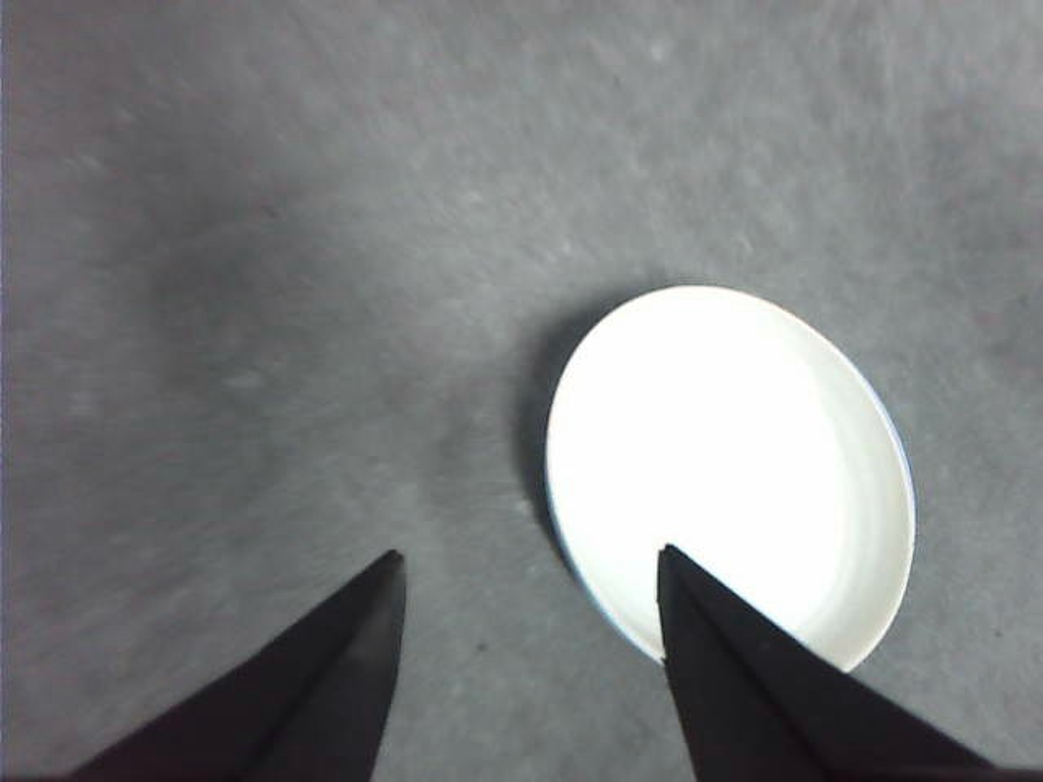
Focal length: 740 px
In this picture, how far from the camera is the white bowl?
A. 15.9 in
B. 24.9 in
A

